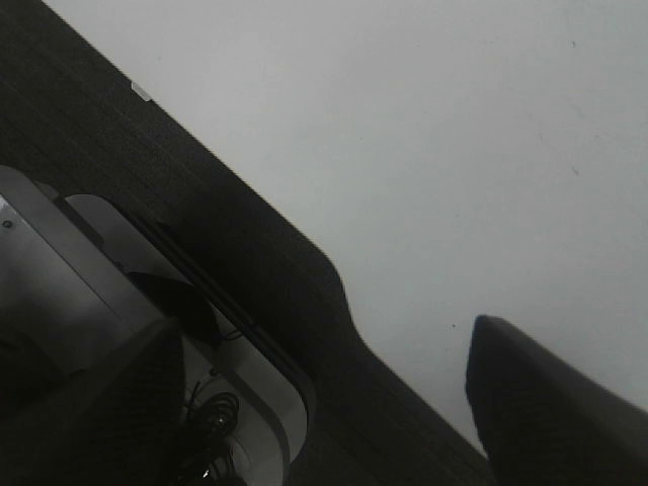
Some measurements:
From where the picture was taken, the spot at <62, 106> is about 127.6 cm away.
From the camera's viewpoint, the closer of the spot at <354, 371> and the spot at <80, 441> is the spot at <80, 441>.
The z-distance from the camera to the spot at <88, 75> is 127.4 cm.
From the viewpoint of this photo, the spot at <580, 94> is 31.4 cm away.
The direct distance between the spot at <88, 75> and the spot at <580, 94> works out to 125.0 cm.
The depth of the spot at <56, 85> is 128.4 cm.
The distance from the spot at <176, 366> to the spot at <56, 85> is 138.4 cm.
